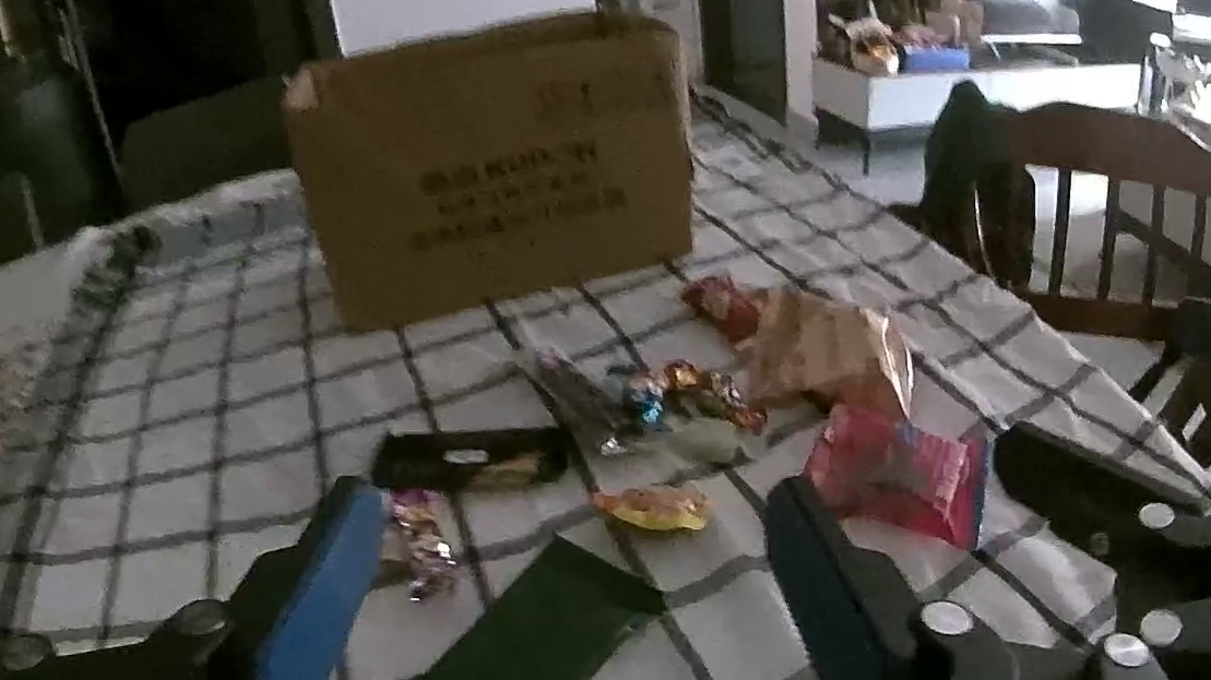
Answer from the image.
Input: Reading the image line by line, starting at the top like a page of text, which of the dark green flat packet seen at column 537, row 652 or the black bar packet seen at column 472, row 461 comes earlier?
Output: the black bar packet
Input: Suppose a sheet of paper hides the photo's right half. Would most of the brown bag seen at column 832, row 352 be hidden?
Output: yes
